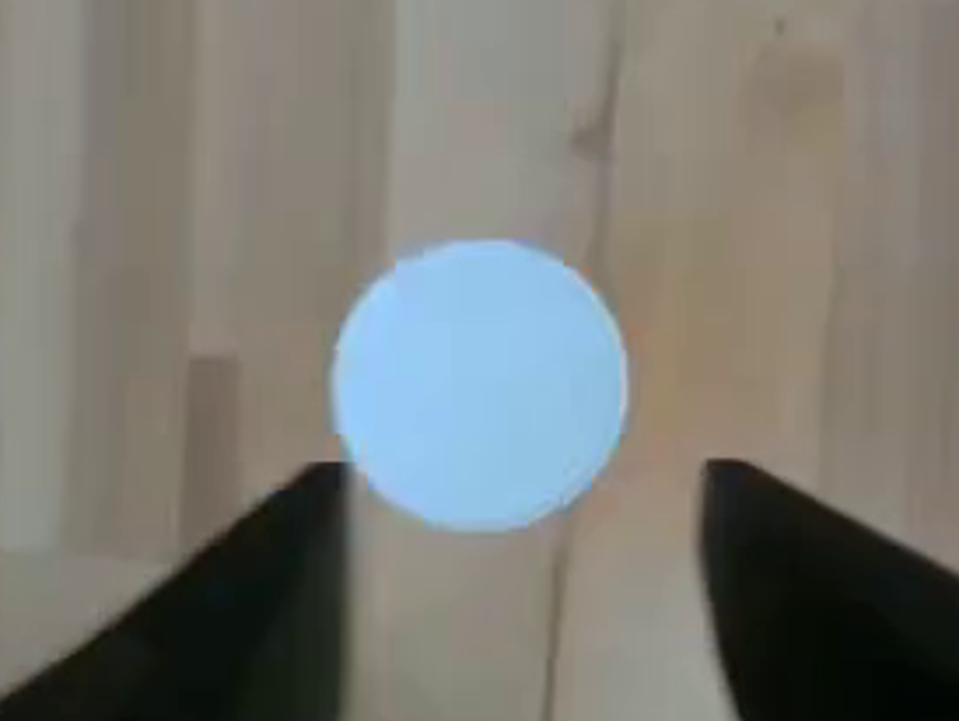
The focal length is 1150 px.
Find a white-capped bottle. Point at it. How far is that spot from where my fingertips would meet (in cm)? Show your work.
Where the fingertips would meet: pixel (555, 518), depth ≈ 10.9 cm
White-capped bottle: pixel (484, 390), depth ≈ 17.0 cm
Ahead = object depth - fingertip depth = 17.0 - 10.9 = 6.1 cm
Right of the fingertips ≈ -0.5 cm
Down from the fingertips ≈ -0.9 cm
Distance = √(ahead² + right² + down²) = √(6.1² + (-0.5)² + (-0.9)²) = 6.2 cm
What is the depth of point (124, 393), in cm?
25.1
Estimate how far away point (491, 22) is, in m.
0.236
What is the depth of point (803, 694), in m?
0.087
